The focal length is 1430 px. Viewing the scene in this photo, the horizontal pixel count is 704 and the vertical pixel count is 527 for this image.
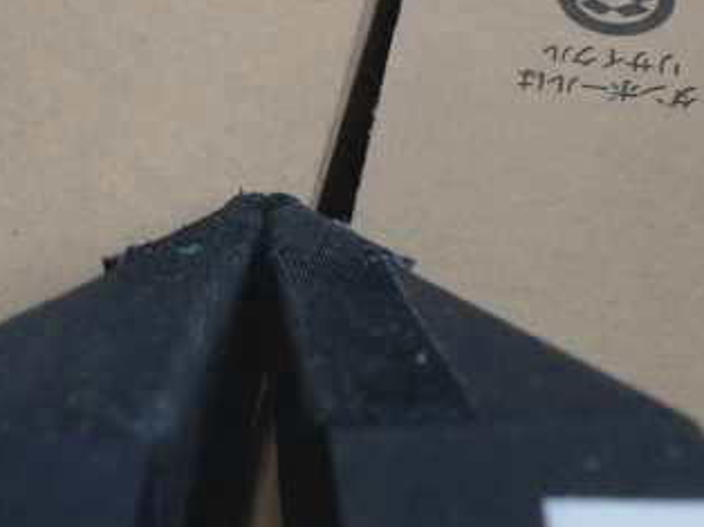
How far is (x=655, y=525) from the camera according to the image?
0.241 feet

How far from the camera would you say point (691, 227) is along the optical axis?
156 millimetres

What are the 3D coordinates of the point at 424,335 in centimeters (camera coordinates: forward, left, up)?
(10.1, -0.5, -0.5)

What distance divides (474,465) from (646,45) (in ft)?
0.34

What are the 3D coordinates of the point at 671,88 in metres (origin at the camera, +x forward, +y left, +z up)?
(0.167, -0.037, 0.020)

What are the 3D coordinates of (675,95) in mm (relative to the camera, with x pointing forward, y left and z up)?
(167, -37, 19)

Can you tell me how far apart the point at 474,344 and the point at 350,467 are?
2.3 centimetres

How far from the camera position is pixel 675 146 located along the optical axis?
0.533 ft

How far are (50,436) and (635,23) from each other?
116mm

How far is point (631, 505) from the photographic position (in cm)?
7.5

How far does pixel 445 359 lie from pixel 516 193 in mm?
82

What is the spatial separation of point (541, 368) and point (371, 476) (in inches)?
0.77

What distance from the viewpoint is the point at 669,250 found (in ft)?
0.51

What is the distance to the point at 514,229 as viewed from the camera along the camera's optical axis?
0.17 metres

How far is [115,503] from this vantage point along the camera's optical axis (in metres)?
0.07

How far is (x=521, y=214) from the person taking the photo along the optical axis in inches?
6.79

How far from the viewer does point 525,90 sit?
17.6 centimetres
